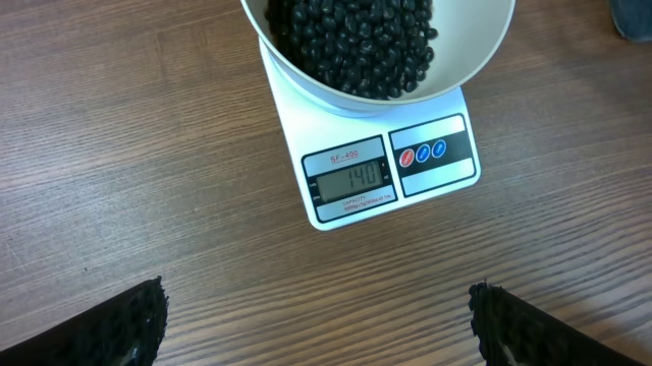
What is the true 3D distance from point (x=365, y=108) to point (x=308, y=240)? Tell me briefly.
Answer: The distance is about 12.4 cm.
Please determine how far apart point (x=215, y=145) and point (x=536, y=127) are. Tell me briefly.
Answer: Best guess: 29.1 cm.
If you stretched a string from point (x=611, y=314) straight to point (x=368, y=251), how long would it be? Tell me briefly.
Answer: Looks like 24.2 cm.
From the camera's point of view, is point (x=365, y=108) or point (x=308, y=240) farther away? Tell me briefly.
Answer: Point (x=308, y=240) is more distant.
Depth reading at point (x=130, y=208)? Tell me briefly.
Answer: 25.9 cm, roughly.
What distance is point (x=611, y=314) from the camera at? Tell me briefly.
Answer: Roughly 30.7 cm.
